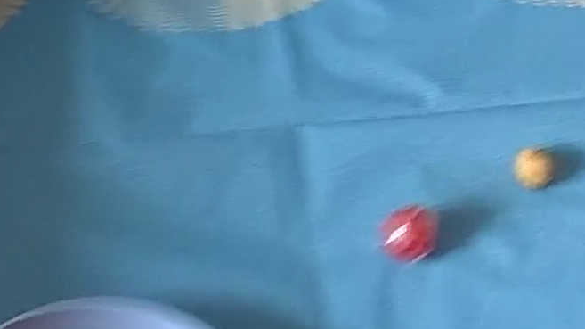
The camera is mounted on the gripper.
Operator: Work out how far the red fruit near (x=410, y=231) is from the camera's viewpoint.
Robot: Somewhere near 15 in.
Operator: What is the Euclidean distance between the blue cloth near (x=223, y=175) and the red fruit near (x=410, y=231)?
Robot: Looks like 5 in.
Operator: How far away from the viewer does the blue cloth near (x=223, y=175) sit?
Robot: The depth is 17 in.
